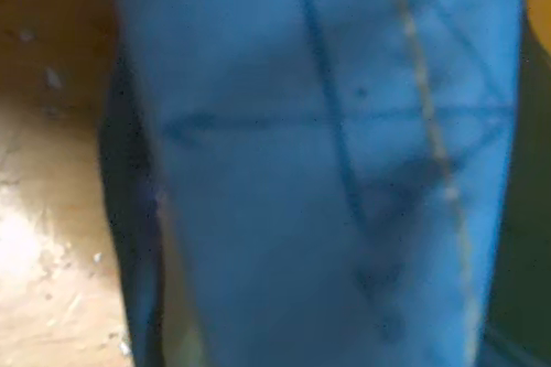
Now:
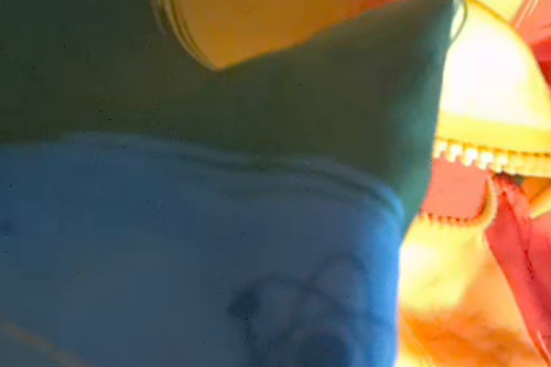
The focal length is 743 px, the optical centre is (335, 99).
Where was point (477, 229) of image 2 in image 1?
out of view
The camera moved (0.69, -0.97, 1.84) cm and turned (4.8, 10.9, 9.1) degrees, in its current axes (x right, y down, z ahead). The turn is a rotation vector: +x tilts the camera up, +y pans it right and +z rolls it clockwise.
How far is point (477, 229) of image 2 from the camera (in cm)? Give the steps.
In image 1: out of view, so can't triangulate
Depth by eye ~ 20.2 cm
